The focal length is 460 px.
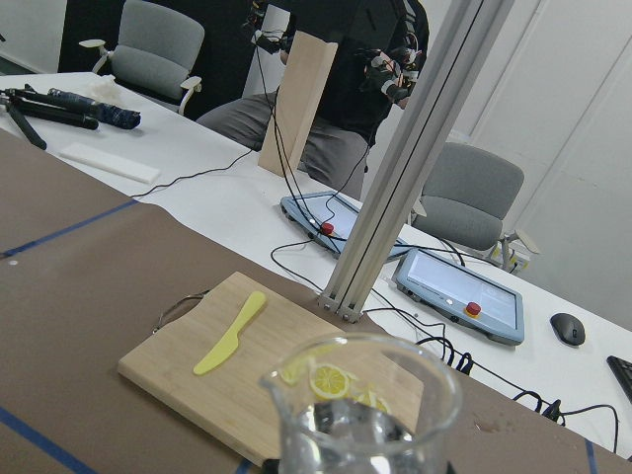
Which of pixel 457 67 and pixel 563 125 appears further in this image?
pixel 563 125

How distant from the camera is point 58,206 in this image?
70.3 centimetres

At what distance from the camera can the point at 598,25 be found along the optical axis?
200.1cm

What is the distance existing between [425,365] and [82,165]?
108.2cm

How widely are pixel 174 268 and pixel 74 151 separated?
0.593m

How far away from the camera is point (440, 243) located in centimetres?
130.6

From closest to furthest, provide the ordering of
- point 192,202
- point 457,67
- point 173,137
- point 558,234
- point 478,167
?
1. point 457,67
2. point 192,202
3. point 173,137
4. point 478,167
5. point 558,234

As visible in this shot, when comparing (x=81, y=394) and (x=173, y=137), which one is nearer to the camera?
(x=81, y=394)

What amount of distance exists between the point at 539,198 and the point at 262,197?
174.7 centimetres

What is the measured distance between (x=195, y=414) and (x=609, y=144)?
235.9 centimetres

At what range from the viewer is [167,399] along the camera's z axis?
0.472 meters

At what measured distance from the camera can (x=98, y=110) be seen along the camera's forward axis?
1214 mm

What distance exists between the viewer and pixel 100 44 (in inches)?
92.57

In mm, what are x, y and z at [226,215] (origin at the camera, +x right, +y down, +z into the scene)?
(-210, -46, 1057)

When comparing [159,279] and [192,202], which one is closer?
[159,279]

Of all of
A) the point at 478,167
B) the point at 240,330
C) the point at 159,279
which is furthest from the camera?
the point at 478,167

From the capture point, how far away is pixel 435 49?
0.522 metres

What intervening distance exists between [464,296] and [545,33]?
164.7cm

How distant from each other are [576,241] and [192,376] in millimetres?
2410

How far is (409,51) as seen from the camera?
117.0 cm

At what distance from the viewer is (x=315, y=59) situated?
1.205 metres

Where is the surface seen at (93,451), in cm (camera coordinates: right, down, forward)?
(-20.3, 19.7, 41.4)

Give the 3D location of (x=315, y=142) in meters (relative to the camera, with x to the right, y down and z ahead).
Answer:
(-0.006, -0.319, 1.568)
